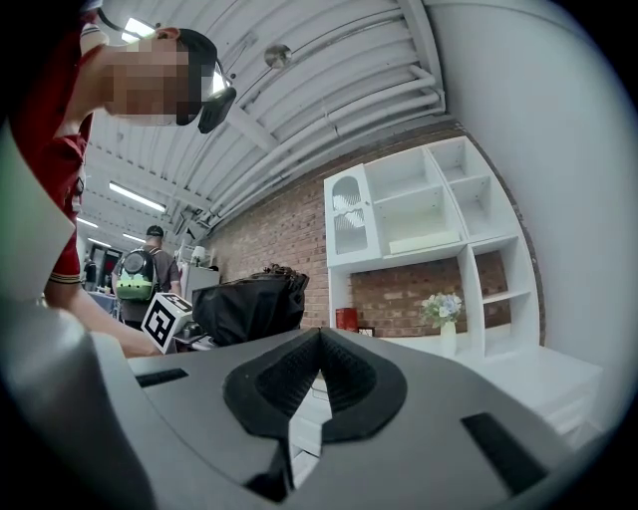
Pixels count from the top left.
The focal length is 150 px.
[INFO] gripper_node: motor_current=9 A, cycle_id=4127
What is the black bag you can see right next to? It is next to a white cube with a black square pattern on it.
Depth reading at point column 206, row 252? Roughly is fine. 2.6 m
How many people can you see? Two people.
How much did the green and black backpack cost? I can't tell its price from what I see.
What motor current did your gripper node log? The logged motor current is 9 A.
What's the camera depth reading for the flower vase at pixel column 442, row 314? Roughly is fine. 0.5 m
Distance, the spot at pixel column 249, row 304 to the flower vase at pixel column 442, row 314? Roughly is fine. 0.7 m
